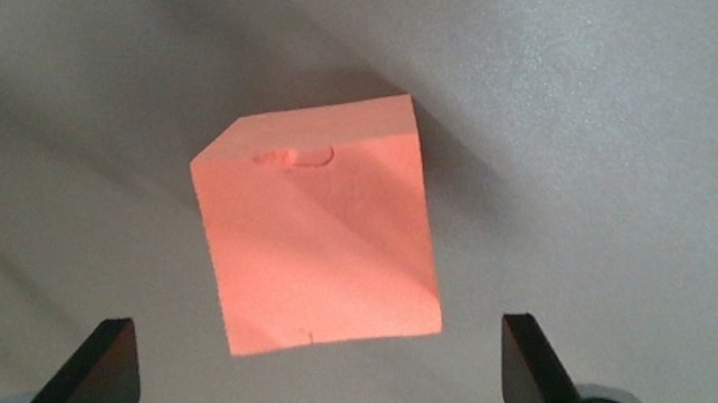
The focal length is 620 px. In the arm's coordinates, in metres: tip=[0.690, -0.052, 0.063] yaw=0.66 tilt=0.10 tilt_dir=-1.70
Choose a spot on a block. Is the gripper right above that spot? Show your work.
Block: pixel (320, 230)
Spot straight below the gripper: (325, 323)
Offset right in the image ≈ 0.000 m
Offset up in the image ≈ 0.028 m
Image right, in the arm's axes = (cos(yaw), sin(yaw)) = (cos(0.66), sin(0.66)) = (0.790, 0.613)
Image up, in the arm's axes = (-sin(yaw), cos(yaw)) = (-0.613, 0.790)
Move = offset right × image right + offset up × image up = 0.000 × (0.790, 0.613) + 0.028 × (-0.613, 0.790) = (-0.017, 0.022) m
Target = tip + move = (0.690, -0.052) + (-0.017, 0.022) = (0.673, -0.030) m
Distance to move = √((-0.017)² + 0.022²) = 0.028 m
Lined up (within 0.02 m)? 0.028 ≥ 0.02, so no
